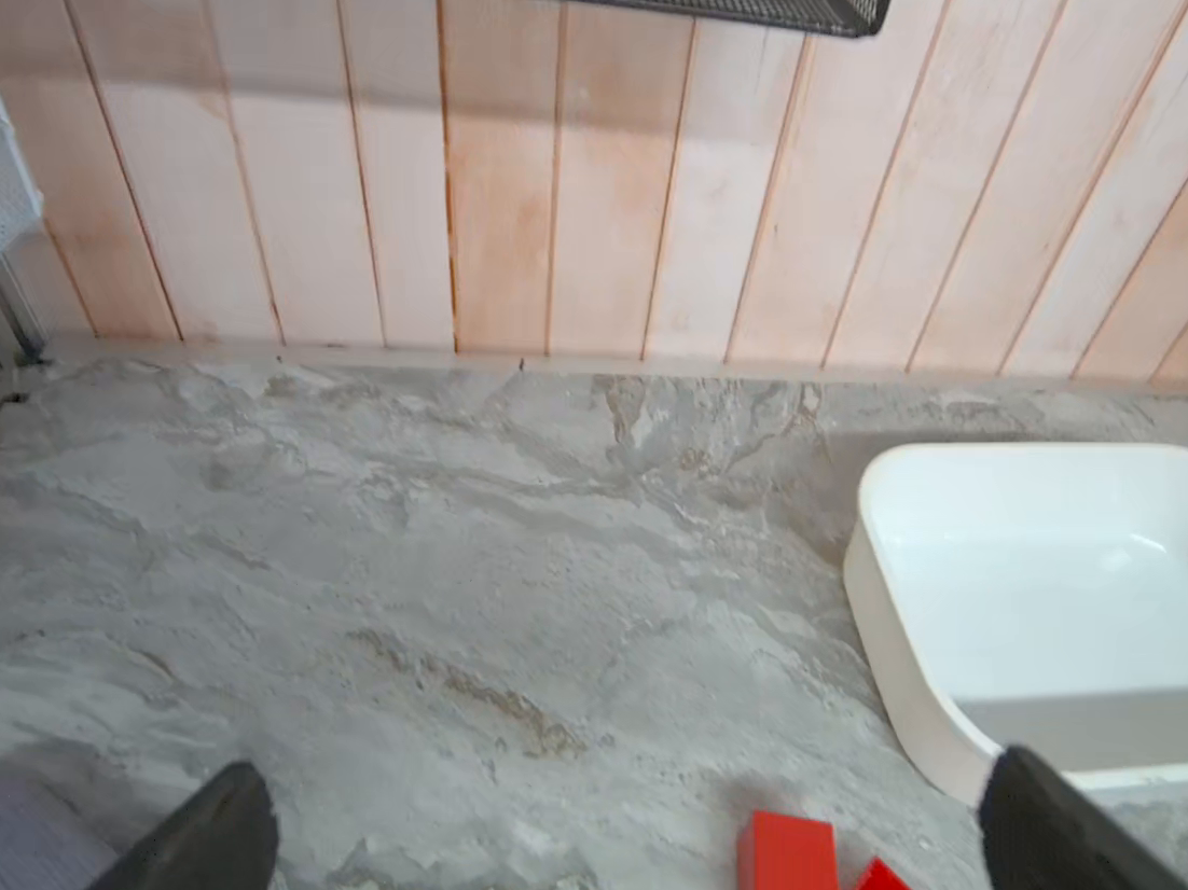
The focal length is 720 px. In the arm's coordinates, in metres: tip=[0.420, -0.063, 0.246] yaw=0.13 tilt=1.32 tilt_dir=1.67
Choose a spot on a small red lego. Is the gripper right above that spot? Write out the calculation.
Small red lego: at (787, 846)
Going straight down, the gripper lands: below the image
Gap right in the image ≈ 0.087 m
Gap up in the image ≈ 0.065 m
Image right, in the arm's axes = (cos(yaw), sin(yaw)) = (cos(0.13), sin(0.13)) = (0.992, 0.130)
Image up, in the arm's axes = (-sin(yaw), cos(yaw)) = (-0.130, 0.992)
Move = gap right × image right + gap up × image up = 0.087 × (0.992, 0.130) + 0.065 × (-0.130, 0.992) = (0.078, 0.076) m
Target = tip + move = (0.420, -0.063) + (0.078, 0.076) = (0.498, 0.013) m
Length of the move = √(0.078² + 0.076²) = 0.109 m
Lined up (within 0.02 m)? 0.109 ≥ 0.02, so no
